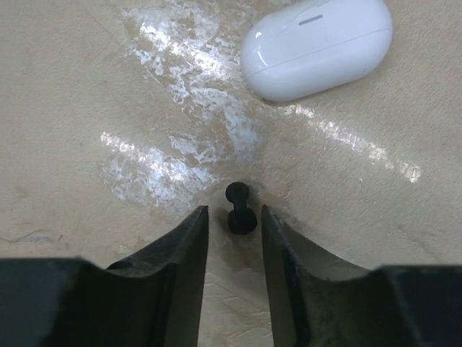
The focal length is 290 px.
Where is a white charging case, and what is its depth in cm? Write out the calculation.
Position in the image: (315, 46)
Edges: (241, 69), (391, 21)
Size in the image = sqrt((391 - 241)^2 + (69 - 21)^2) = 157 px
Physical size: about 6.5 cm
Depth = focal length * physical size / size in the image = 290 * 6.5 / 157 = 12.0 cm
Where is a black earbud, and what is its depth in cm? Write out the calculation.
Position in the image: (242, 223)
Edges: (232, 182), (245, 234)
Size in the image = sqrt((245 - 232)^2 + (234 - 182)^2) = 54 px
Physical size: about 2.9 cm
Depth = focal length * physical size / size in the image = 290 * 2.9 / 54 = 15.6 cm
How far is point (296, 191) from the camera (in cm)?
15.3
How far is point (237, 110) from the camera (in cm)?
15.1
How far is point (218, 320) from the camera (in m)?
0.170
